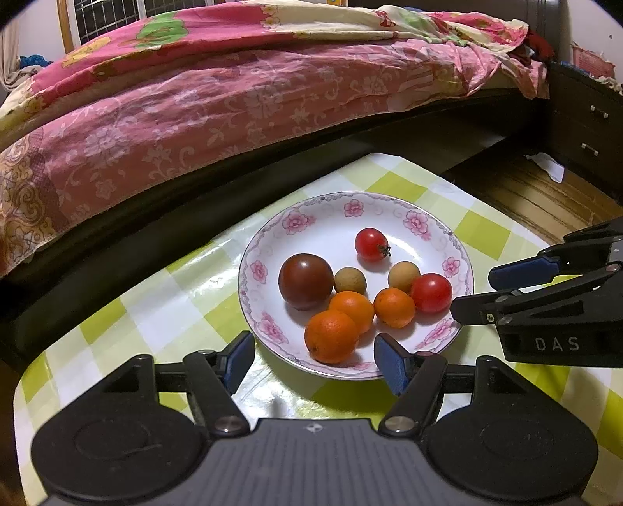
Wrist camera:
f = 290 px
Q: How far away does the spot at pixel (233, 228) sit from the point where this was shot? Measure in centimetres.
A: 28.4 cm.
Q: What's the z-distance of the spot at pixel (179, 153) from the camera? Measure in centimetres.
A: 23.1 cm.
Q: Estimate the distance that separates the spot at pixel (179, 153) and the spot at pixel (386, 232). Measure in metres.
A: 0.207 m.
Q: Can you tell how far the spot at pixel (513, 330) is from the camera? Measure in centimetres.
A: 10.0 cm.
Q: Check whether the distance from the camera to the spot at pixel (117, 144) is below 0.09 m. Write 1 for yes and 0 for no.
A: 0
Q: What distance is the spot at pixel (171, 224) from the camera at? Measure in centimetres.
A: 25.4 cm.
